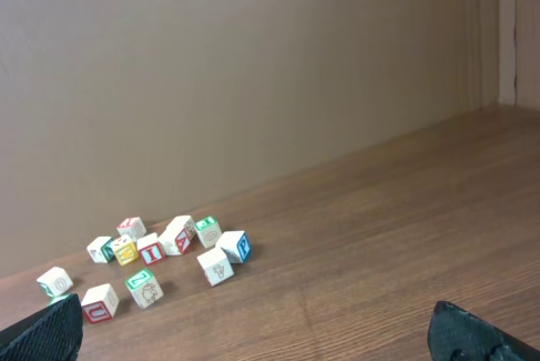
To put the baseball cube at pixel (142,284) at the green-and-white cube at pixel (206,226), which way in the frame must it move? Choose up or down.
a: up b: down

a

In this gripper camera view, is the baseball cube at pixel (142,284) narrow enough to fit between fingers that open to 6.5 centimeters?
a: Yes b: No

a

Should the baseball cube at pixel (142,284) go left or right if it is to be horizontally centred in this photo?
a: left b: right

b

